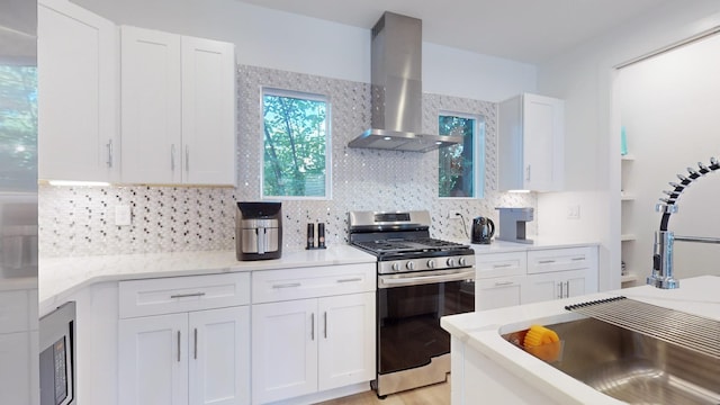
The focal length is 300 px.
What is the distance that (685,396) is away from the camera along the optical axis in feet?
2.67

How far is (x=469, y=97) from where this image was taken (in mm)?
3021

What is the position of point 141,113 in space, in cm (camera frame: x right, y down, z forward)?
(-130, -53, 176)

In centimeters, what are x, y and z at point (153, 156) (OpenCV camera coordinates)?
(-125, -28, 179)

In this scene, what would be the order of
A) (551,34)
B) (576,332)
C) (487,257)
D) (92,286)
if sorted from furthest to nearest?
1. (551,34)
2. (487,257)
3. (92,286)
4. (576,332)

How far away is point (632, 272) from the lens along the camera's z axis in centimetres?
302

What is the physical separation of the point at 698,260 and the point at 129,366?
14.1 feet

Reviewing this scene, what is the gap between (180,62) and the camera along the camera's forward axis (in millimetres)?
1823

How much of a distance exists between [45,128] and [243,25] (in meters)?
1.42

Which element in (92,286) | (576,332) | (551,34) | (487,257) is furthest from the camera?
(551,34)

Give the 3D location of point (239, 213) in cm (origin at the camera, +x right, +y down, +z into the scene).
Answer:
(-74, 7, 182)

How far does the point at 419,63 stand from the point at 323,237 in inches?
64.3

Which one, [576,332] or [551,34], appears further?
[551,34]

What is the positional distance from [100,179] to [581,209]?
12.5ft

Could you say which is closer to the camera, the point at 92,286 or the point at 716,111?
the point at 92,286

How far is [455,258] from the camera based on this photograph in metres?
2.13

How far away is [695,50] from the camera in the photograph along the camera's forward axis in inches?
106

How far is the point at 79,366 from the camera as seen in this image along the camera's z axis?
138 cm

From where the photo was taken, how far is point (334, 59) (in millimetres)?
2508

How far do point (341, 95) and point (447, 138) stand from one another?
961 millimetres

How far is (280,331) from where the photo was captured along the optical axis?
1.75 meters

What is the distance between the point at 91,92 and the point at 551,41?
3.65 metres
